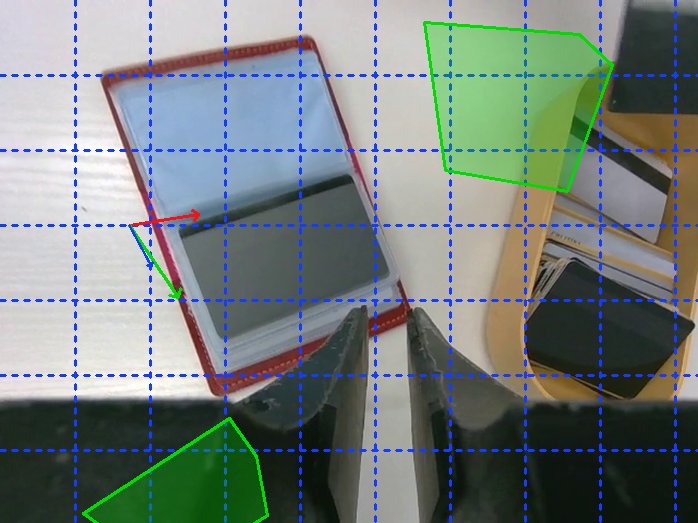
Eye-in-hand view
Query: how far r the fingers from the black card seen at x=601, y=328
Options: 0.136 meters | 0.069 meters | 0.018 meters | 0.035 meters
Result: 0.136 meters
